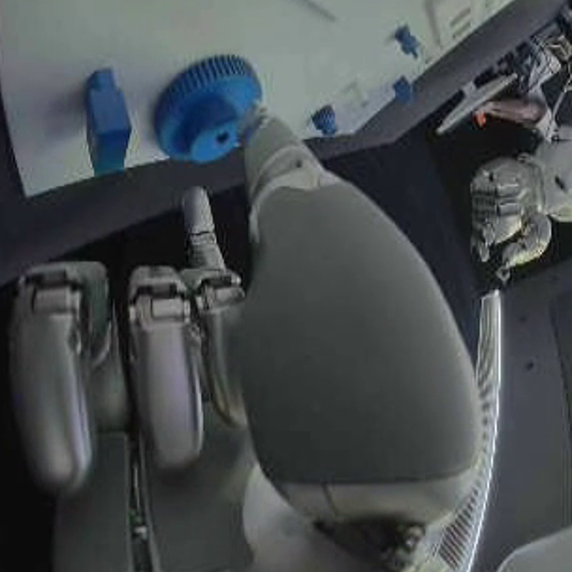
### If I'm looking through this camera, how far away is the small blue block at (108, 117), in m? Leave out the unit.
0.064

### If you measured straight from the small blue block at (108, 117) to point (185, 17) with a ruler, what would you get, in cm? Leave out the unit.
4.2

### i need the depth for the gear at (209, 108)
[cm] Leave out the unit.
10.3

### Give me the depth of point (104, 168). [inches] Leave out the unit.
3.0

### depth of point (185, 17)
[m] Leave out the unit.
0.066

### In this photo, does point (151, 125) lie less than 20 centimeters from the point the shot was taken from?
yes

